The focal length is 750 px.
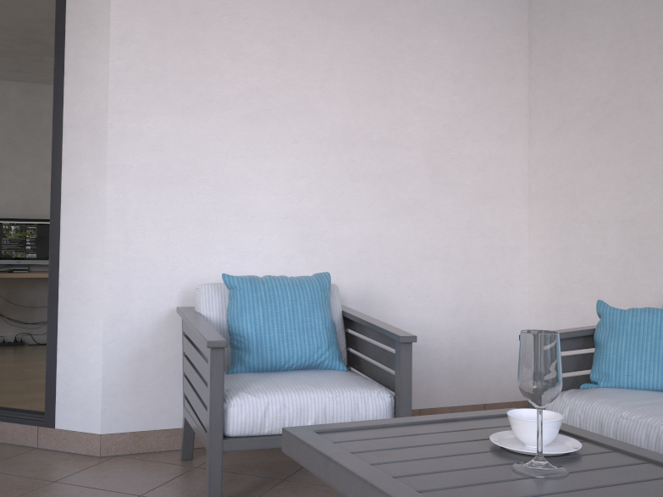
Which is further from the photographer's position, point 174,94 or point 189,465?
point 174,94

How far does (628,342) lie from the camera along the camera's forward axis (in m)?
2.87

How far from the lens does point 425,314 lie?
12.9ft

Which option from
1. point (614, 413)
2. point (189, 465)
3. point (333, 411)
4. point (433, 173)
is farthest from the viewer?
point (433, 173)

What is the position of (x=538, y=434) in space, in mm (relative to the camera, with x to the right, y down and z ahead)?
(427, 383, 1580)

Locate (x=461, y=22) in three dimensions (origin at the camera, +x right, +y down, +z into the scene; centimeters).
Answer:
(70, -122, 403)

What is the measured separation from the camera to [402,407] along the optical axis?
2.87 meters

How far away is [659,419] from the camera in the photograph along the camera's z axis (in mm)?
2440

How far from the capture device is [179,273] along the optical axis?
3.41 m

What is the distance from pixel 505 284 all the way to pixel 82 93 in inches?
94.7

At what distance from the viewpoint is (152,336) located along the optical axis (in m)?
3.36

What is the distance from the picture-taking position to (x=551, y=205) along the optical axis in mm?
4042

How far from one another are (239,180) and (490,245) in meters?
1.45

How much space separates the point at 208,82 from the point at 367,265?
1190 millimetres

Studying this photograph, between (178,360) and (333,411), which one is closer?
(333,411)

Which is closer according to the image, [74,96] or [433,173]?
[74,96]

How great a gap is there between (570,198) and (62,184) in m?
2.51

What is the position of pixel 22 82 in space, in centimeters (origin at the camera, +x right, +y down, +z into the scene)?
(-319, -171, 758)

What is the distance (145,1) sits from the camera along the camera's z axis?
3.33 m

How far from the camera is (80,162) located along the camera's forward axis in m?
3.32

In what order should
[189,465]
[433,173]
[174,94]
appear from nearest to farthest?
[189,465], [174,94], [433,173]

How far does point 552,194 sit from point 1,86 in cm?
587

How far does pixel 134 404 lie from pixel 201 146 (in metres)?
1.20
